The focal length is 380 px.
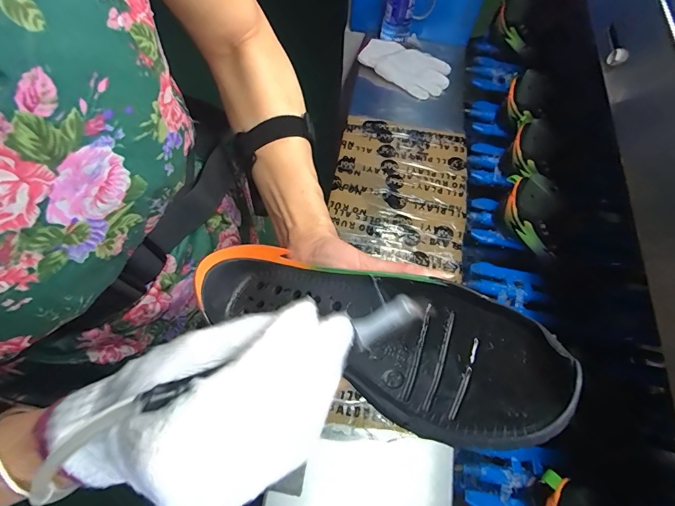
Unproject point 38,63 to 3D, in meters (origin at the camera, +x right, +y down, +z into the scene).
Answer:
(-0.116, -0.074, 0.148)

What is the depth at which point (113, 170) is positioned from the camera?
0.645ft

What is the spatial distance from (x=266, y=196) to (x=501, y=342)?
22.2 centimetres

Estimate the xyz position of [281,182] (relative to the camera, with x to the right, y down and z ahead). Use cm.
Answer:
(-4.9, -6.1, 32.9)

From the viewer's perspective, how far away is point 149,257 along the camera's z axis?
1.010ft

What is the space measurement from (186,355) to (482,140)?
0.78m

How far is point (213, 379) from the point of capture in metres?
0.17

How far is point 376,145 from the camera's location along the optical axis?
736 mm

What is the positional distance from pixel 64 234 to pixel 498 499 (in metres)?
0.59

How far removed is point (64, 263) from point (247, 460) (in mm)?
138

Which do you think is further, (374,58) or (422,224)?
(374,58)

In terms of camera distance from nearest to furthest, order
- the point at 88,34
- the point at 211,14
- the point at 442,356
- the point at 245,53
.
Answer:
the point at 88,34 → the point at 442,356 → the point at 211,14 → the point at 245,53

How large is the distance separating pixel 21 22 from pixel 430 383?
0.25m

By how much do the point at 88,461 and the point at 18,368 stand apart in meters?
0.16

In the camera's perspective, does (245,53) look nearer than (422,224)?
Yes

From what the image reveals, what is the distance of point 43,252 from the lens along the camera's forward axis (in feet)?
0.61

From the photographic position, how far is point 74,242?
0.651ft

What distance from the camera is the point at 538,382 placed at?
0.20m

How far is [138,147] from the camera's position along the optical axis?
20.3 centimetres

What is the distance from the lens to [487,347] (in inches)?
8.98

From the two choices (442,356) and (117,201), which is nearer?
(117,201)

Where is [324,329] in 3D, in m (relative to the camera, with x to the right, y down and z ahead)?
(-0.007, 0.041, 0.202)

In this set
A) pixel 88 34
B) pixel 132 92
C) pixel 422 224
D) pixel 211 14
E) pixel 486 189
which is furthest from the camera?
pixel 486 189
